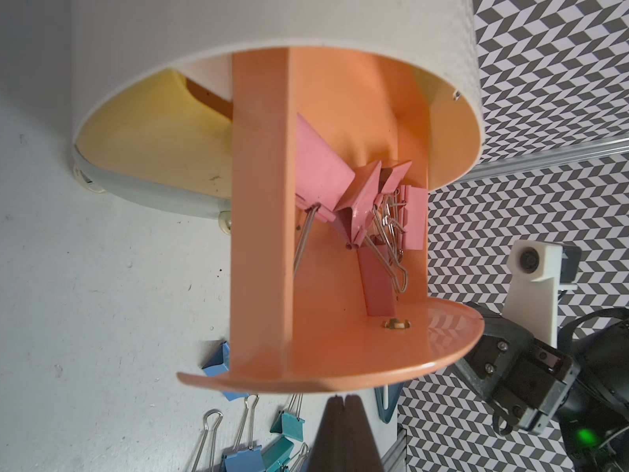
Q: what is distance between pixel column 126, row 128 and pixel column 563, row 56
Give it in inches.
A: 25.4
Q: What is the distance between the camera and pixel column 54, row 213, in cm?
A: 19.4
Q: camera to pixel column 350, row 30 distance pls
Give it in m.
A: 0.081
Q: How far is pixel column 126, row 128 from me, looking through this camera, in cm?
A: 10.9
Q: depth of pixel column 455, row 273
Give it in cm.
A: 77.5
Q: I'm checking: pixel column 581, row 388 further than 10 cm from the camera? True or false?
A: true
